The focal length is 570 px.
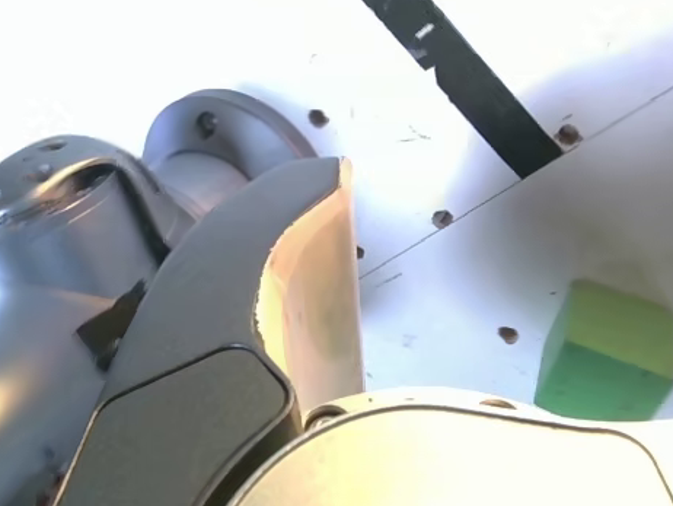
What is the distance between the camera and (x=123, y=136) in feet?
1.00

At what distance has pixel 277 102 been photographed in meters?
0.25

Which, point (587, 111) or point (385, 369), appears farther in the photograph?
point (385, 369)

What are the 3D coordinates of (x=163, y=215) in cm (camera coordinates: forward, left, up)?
(21.5, 6.5, 1.4)

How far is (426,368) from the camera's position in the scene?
1.010 feet

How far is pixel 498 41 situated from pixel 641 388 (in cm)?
13.6

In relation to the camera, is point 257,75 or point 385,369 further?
point 385,369

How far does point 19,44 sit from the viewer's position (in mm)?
298

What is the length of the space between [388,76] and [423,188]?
51 mm

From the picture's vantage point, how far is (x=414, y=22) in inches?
8.13

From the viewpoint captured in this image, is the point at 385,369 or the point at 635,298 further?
the point at 385,369

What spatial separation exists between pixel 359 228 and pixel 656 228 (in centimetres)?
12.6

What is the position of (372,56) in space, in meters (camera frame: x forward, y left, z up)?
(0.221, -0.014, 0.078)

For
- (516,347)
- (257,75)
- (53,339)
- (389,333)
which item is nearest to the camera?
(53,339)

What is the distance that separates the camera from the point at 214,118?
0.25 metres

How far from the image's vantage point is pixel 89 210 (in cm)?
19.1

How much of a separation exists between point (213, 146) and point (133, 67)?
0.07m

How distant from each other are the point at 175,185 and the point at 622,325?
188 millimetres

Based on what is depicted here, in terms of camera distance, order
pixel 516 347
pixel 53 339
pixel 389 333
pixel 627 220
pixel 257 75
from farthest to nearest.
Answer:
pixel 389 333 > pixel 516 347 > pixel 257 75 > pixel 627 220 > pixel 53 339

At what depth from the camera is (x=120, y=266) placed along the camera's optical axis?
0.20 metres

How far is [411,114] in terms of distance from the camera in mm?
228

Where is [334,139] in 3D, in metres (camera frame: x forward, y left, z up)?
(0.250, 0.001, 0.051)

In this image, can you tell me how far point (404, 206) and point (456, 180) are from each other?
29 millimetres
